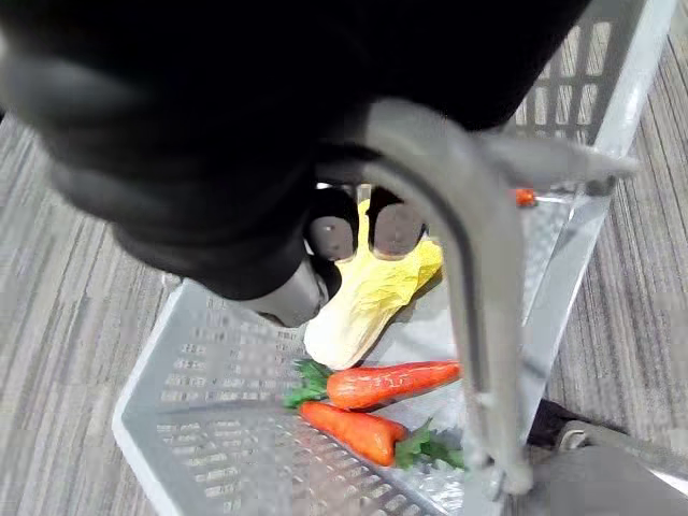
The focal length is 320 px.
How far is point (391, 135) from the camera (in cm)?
5.8
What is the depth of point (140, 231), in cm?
6.2
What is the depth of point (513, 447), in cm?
10.4
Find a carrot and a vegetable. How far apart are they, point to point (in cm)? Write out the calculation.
Carrot: pixel (371, 435), depth ~ 30.8 cm
Vegetable: pixel (359, 387), depth ~ 33.1 cm
Difference across the image ~ 3.9 cm
Depth difference = 33.1 - 30.8 = 2.3 cm
Total distance = sqrt(difference across the image**2 + depth difference**2) = sqrt(3.9**2 + 2.3**2) = 4.5 cm
